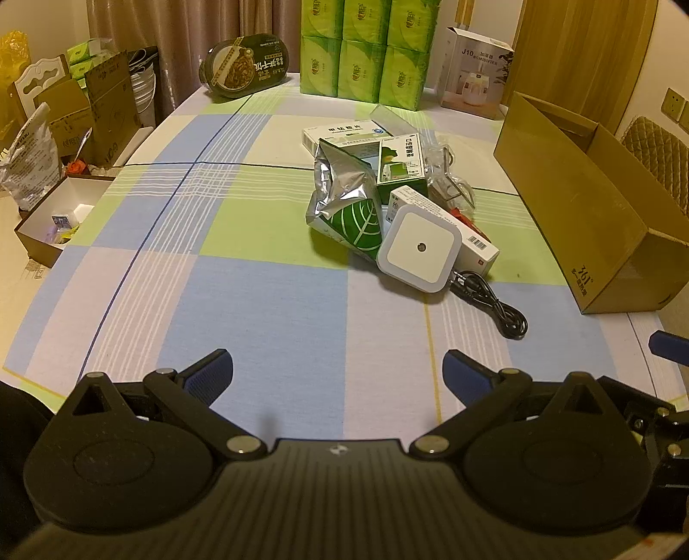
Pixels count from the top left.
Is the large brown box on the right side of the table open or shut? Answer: The large brown box is open.
how much farther is pixel x=239, y=84 compared to the square white night light at x=419, y=249
Give it in inches. Format: JSON Answer: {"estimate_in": 9.9}
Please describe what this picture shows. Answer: A black gripper faces a table with a checked cloth, on which there are small boxes, a silver and green pouch, a white square device, green packages and a large brown box.
what is distance of the long white box at x=470, y=238 to the camera
Give it in inches. Format: JSON Answer: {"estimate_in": 10.4}
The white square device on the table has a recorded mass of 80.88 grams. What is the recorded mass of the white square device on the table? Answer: The recorded mass of the white square device is 80.88 grams.
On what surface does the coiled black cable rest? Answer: On the checked tablecloth
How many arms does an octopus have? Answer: Eight arms
